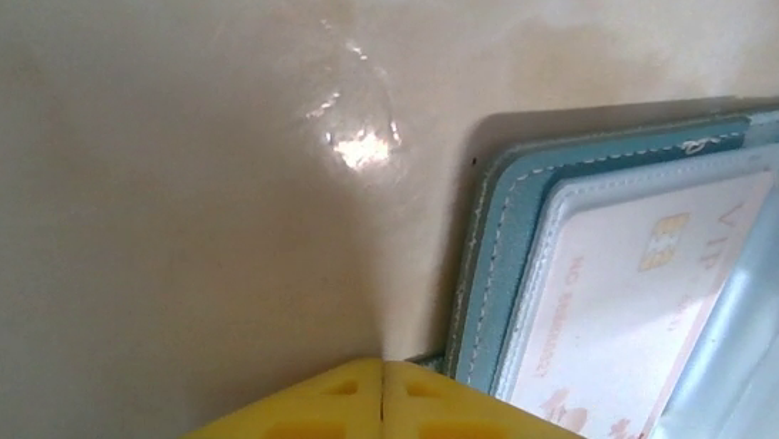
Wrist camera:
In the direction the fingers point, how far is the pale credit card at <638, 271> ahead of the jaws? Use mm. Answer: Estimated 14 mm.
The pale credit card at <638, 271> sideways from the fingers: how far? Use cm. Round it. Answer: Approximately 5 cm to the right.
